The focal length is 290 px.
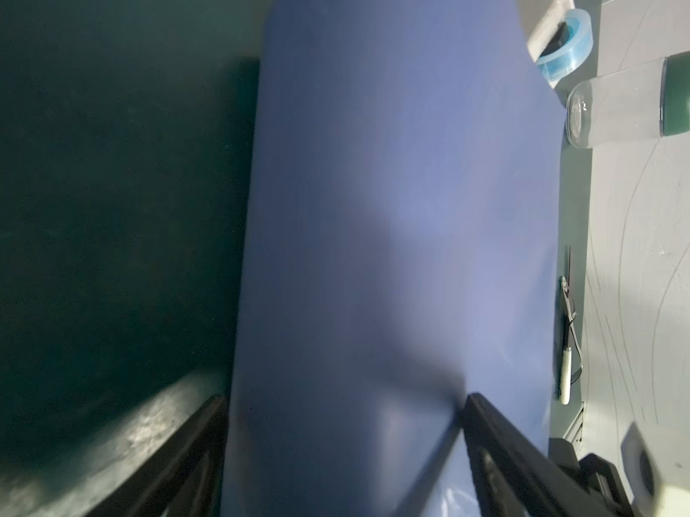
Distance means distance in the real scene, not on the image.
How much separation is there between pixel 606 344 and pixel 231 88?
72.3 cm

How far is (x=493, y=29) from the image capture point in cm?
8.5

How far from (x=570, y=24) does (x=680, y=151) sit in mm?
445

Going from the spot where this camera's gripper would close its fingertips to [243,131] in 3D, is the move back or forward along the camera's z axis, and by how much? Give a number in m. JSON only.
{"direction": "forward", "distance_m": 0.020}

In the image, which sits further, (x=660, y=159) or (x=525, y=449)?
(x=660, y=159)

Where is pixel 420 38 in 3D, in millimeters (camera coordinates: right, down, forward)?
(18, -51, 70)

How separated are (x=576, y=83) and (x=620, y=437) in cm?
59.4

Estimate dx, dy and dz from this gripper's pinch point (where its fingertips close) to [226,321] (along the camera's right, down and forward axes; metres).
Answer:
(-0.047, -0.024, 0.023)

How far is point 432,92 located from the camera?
0.073m

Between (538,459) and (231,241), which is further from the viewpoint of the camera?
(231,241)

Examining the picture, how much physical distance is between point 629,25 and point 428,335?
727 millimetres

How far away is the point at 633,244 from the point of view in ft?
1.673

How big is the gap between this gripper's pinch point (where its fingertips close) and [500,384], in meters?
0.062

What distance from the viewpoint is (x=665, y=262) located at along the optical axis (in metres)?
0.486

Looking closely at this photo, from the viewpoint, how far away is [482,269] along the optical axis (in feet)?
0.316

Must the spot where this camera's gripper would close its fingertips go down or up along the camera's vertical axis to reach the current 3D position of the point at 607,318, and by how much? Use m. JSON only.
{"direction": "down", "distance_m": 0.055}

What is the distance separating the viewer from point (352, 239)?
75 millimetres

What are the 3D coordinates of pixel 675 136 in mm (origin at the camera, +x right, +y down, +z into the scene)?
(534, -184, 463)

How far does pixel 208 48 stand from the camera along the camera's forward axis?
0.346ft

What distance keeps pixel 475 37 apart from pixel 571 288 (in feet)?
1.719

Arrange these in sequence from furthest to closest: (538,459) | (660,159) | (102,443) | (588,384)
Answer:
(588,384) → (660,159) → (102,443) → (538,459)

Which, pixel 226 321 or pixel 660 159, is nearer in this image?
pixel 226 321

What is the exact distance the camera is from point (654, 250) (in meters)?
0.492

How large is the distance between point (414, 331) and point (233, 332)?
7.7 cm

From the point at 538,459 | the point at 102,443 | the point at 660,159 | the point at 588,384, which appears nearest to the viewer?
the point at 538,459

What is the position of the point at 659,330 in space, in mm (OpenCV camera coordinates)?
(536, 115, 500)

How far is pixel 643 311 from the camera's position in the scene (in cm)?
51.0
